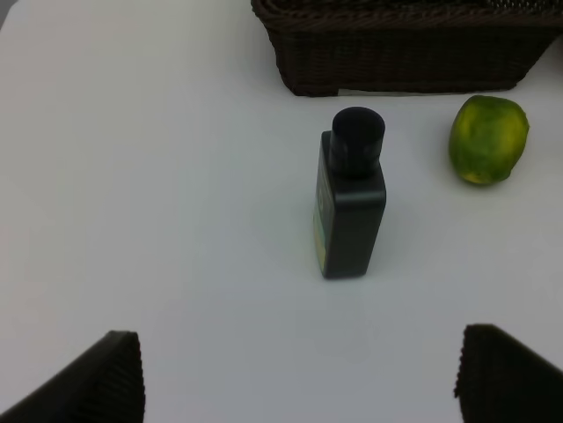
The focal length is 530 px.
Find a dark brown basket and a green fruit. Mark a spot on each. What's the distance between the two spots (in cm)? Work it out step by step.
Dark brown basket: at (458, 46), depth ≈ 47.5 cm
Green fruit: at (489, 129), depth ≈ 43.5 cm
Offset in the image plane ≈ 8.1 cm
Depth offset = 47.5 - 43.5 = 4.0 cm
Distance = √(offset in the image plane² + depth offset²) = √(8.1² + 4.0²) = 9.0 cm
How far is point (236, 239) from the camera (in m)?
0.433
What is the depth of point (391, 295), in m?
0.405
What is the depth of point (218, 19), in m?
0.607
